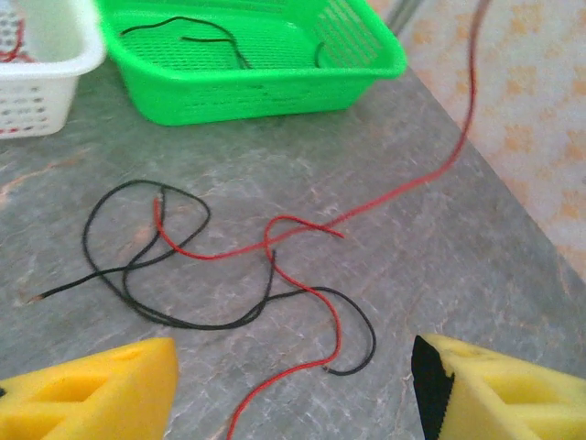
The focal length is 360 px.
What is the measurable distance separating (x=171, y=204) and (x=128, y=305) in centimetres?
10.4

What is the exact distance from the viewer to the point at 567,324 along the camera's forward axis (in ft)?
1.53

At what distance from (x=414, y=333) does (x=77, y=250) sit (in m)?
0.33

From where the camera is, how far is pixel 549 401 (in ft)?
0.21

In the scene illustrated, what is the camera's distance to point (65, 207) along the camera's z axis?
307 mm

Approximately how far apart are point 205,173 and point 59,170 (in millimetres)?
132

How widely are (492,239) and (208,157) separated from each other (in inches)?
15.71

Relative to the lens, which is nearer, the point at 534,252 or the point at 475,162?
the point at 534,252

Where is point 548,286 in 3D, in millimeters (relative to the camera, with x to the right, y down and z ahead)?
(360, 91, 493)

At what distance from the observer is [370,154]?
49.8cm

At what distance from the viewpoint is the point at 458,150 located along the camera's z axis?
1.933ft

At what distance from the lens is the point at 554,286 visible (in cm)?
49.7

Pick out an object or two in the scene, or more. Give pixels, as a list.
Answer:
- thin black cable (206, 326)

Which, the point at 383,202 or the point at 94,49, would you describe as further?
the point at 383,202

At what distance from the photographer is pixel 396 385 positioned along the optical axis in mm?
333

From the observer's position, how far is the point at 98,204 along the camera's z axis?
318 mm

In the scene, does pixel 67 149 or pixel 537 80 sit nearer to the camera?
pixel 67 149

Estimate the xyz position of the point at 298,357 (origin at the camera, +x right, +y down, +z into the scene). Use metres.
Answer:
(0.009, 0.120, 0.314)
